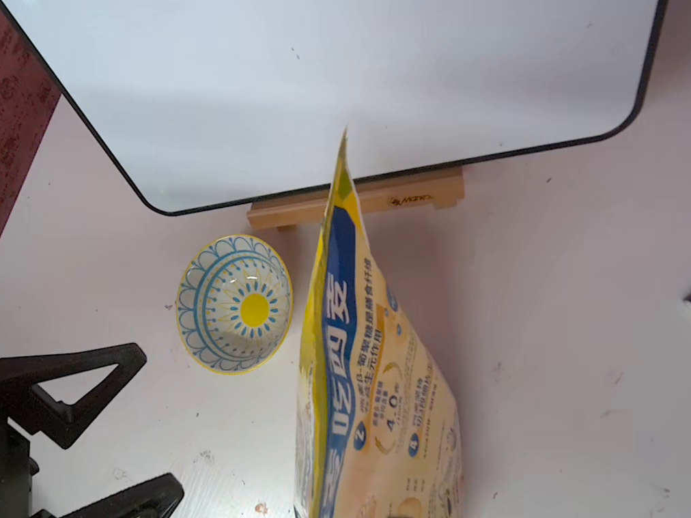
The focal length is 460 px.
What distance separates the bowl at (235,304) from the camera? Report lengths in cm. 46.0
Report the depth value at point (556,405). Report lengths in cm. 38.1
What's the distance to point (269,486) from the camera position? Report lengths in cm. 42.1
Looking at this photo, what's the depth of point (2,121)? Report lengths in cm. 60.5
